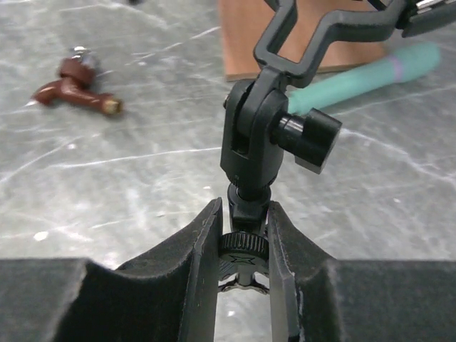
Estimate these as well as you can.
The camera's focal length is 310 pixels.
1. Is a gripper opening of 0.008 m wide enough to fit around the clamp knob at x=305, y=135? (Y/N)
N
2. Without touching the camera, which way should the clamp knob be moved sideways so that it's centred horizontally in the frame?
Left
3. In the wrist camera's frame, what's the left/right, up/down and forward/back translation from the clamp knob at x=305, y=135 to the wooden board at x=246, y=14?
0.031 m left, 0.212 m up and 0.347 m forward
